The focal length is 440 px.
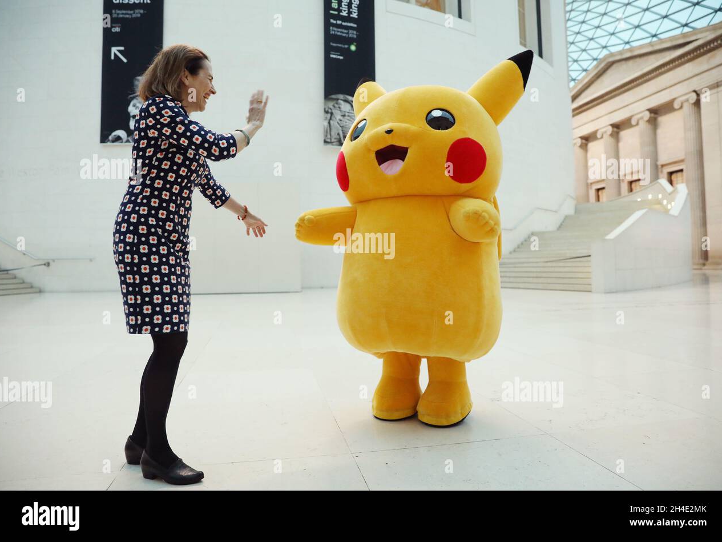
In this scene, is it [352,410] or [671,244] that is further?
[671,244]

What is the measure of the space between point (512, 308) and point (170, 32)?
37.1ft

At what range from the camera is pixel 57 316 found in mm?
6368

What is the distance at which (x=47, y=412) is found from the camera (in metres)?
2.33

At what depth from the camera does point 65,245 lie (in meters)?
11.5

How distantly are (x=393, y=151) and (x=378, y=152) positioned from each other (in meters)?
0.08

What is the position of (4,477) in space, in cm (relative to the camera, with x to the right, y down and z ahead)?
(-130, 75, 159)

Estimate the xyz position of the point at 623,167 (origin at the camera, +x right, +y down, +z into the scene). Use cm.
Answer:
(1556, -612, 2570)

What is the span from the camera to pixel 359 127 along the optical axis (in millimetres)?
2110

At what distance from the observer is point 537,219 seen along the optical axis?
15821 millimetres

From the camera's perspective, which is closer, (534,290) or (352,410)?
(352,410)

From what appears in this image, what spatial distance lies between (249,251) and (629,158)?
23.0m

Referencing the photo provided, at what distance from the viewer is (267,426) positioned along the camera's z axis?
212 cm

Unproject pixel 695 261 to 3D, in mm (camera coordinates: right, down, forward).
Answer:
(14816, -428, 19189)

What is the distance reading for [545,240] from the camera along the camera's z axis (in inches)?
557

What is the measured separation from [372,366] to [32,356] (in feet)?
9.42

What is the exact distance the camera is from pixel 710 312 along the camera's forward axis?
5.78m

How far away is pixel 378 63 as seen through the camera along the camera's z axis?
507 inches

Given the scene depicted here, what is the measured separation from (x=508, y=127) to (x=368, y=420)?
14880mm

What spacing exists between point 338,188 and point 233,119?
11.1ft
